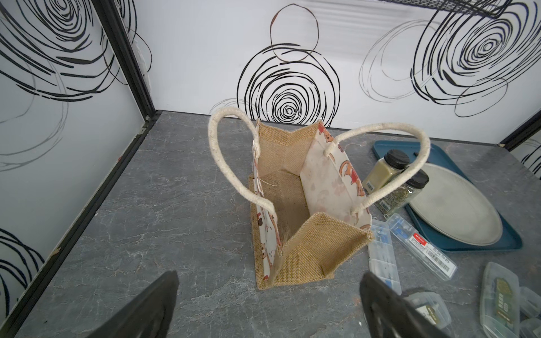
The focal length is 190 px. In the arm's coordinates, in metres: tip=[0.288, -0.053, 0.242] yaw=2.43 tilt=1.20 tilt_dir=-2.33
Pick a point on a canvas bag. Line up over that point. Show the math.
Canvas bag: at (305, 188)
Going straight down, the gripper lands at: (249, 325)
Offset right in the picture ≈ 0.105 m
Offset up in the picture ≈ 0.217 m
Picture right, in the arm's axes = (cos(yaw), sin(yaw)) = (cos(2.43), sin(2.43)) = (-0.757, 0.653)
Picture up, in the arm's axes = (-sin(yaw), cos(yaw)) = (-0.653, -0.757)
Move = offset right × picture right + offset up × picture up = 0.105 × (-0.757, 0.653) + 0.217 × (-0.653, -0.757) = (-0.221, -0.096) m
Goal = tip + move = (0.288, -0.053) + (-0.221, -0.096) = (0.067, -0.149) m
Distance to move = √((-0.221)² + (-0.096)²) = 0.241 m
Already lined up (within 0.02 m)? 0.241 ≥ 0.02, so no
